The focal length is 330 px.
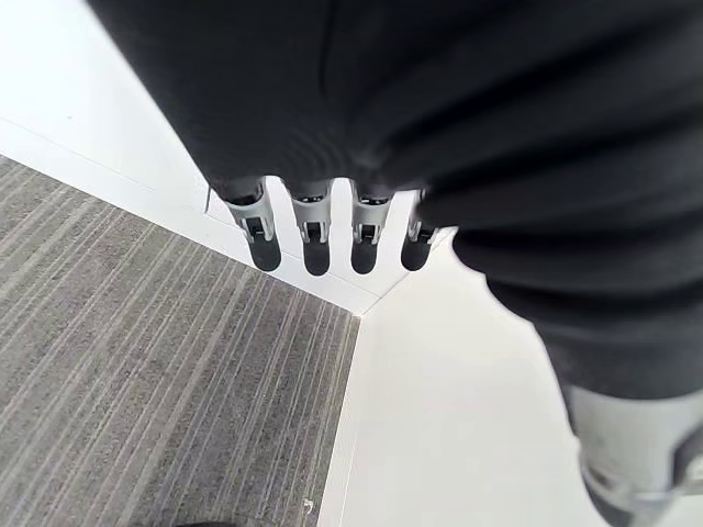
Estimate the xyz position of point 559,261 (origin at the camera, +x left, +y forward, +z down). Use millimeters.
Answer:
(-40, 65, -3)

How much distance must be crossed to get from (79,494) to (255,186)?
0.577 metres

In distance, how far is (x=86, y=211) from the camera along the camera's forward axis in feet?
2.055

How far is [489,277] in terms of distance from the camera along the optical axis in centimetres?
8.3

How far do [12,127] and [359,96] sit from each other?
806 millimetres

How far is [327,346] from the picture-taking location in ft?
2.320

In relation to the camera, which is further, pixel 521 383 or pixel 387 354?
pixel 387 354

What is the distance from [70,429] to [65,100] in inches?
18.64

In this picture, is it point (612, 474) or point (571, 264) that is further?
point (612, 474)

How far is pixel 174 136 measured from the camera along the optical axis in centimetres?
48.1

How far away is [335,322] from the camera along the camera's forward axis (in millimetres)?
744

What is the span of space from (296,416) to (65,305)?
1.397 feet

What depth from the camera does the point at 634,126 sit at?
0.153 feet

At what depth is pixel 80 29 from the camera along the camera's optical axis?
37.7 cm

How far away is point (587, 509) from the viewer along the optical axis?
19.3 centimetres

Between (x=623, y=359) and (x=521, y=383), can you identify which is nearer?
(x=623, y=359)

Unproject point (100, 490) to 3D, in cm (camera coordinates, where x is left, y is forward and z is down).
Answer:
(35.5, 44.9, 29.7)

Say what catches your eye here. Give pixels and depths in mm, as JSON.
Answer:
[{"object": "grey floor", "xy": [132, 361], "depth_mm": 540}]
